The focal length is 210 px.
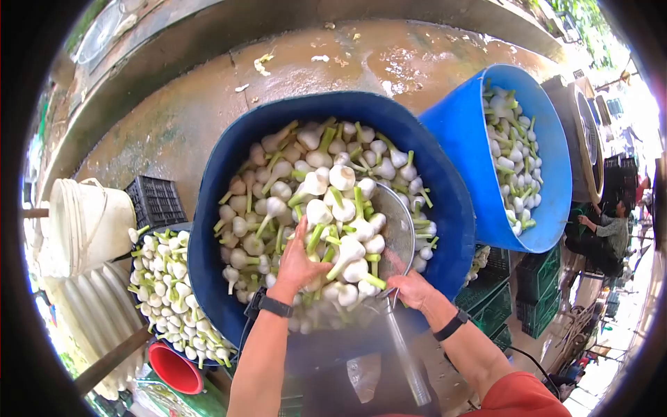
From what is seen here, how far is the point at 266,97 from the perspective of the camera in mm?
901

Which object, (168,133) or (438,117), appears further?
(168,133)

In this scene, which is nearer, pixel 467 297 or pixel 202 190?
pixel 202 190

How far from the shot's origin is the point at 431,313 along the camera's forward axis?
337mm

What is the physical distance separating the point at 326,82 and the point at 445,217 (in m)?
0.863

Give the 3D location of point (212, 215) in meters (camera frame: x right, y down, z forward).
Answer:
(-0.302, 0.023, 0.418)

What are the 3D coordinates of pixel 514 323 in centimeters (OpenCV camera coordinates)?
(163.3, 114.3, 133.2)

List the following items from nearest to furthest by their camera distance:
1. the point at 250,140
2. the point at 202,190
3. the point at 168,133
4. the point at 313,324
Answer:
the point at 202,190 → the point at 250,140 → the point at 313,324 → the point at 168,133

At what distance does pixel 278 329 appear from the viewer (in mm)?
287

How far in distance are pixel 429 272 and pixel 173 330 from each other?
95.2 cm

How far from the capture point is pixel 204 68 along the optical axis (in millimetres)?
826

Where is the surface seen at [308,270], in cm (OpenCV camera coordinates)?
(-6.8, 11.6, 36.7)

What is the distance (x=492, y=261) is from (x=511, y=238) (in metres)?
0.905

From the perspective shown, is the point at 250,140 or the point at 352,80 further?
the point at 352,80

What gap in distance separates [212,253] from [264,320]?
9.42 inches

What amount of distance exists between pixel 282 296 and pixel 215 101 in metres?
1.034

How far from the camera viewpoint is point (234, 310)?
41.4 cm

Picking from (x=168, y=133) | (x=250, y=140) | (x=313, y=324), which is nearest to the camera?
(x=250, y=140)

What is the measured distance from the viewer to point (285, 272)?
1.157ft

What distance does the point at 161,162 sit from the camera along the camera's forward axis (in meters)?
0.812

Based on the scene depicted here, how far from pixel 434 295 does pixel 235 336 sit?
41.3cm

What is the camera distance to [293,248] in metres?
0.383

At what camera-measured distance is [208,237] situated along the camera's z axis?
15.92 inches
